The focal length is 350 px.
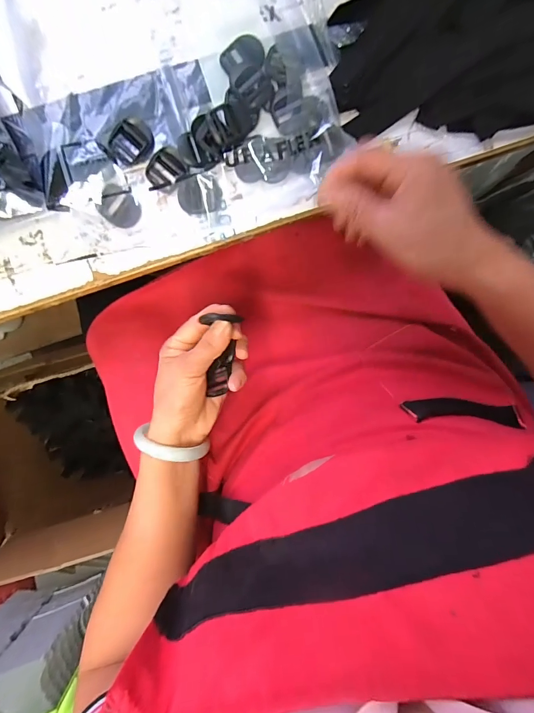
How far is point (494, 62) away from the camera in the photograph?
1.011ft

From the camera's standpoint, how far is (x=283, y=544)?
0.237 metres

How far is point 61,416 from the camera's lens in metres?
0.971

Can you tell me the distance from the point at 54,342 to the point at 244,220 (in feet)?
2.718

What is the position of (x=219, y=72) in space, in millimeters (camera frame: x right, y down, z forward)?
(-43, -258, 321)

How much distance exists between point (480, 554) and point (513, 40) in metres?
0.399

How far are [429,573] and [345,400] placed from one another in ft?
0.594

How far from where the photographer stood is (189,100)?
1.068 ft

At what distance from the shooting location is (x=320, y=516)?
0.760 feet

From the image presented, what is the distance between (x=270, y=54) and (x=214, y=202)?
0.451 feet

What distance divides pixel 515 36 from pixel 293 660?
478 mm

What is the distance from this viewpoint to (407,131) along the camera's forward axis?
0.335m

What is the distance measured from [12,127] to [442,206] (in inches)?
14.74

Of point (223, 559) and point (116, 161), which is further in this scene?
point (116, 161)

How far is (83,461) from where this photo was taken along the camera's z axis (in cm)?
106.2

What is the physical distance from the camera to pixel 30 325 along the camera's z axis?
87.9 cm

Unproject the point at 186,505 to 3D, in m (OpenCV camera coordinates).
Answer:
(-0.074, 0.136, 0.322)

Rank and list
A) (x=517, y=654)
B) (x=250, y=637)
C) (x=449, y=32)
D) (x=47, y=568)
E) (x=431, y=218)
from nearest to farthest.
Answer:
(x=517, y=654) → (x=250, y=637) → (x=431, y=218) → (x=449, y=32) → (x=47, y=568)

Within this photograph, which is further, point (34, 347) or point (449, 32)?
point (34, 347)

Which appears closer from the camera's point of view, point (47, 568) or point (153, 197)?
point (153, 197)

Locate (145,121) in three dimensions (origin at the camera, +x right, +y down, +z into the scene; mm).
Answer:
(-111, -214, 322)

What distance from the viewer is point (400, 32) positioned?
313mm

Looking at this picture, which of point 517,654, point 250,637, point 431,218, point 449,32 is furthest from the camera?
point 449,32
